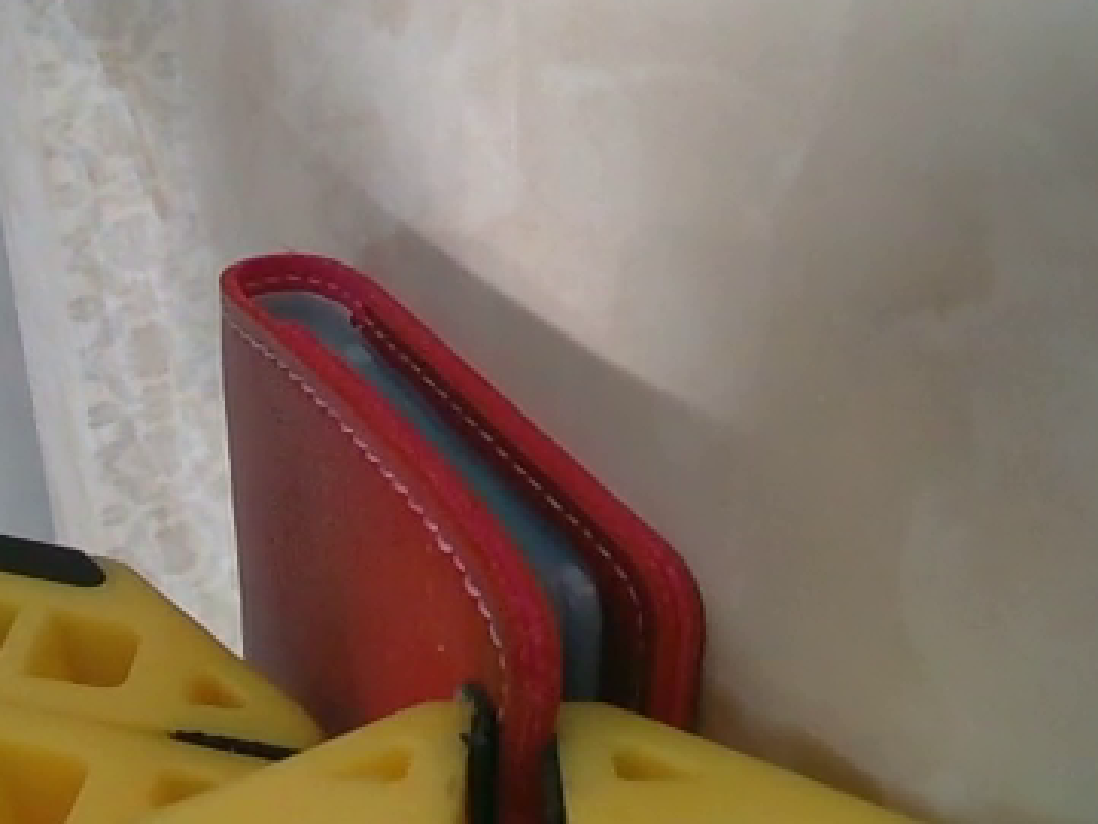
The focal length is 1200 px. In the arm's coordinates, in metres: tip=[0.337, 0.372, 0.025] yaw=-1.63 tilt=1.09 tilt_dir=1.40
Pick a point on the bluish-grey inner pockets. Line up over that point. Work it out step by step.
Bluish-grey inner pockets: at (567, 560)
Where the gripper would land: (651, 710)
Gap right in the picture ≈ -0.004 m
Gap up in the picture ≈ 0.015 m
Picture right, in the arm's axes = (cos(yaw), sin(yaw)) = (cos(-1.63), sin(-1.63)) = (-0.059, -0.998)
Picture up, in the arm's axes = (-sin(yaw), cos(yaw)) = (0.998, -0.059)
Move = gap right × picture right + gap up × picture up = -0.004 × (-0.059, -0.998) + 0.015 × (0.998, -0.059) = (0.015, 0.003) m
New position = tip + move = (0.337, 0.372) + (0.015, 0.003) = (0.352, 0.375) m
Distance to move = √(0.015² + 0.003²) = 0.015 m
Lined up before the move (within 0.02 m)? 0.015 < 0.02, so yes
